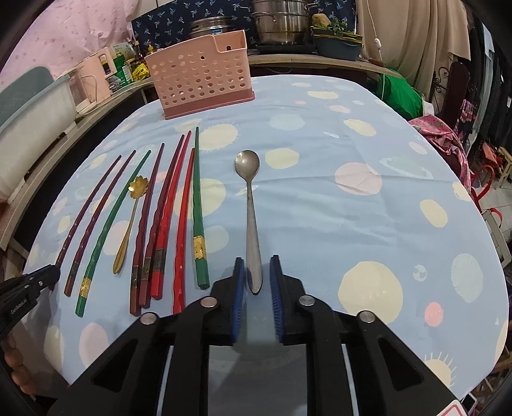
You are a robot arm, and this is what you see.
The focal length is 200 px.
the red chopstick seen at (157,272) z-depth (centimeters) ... 13.0
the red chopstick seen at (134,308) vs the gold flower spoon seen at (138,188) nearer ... red chopstick
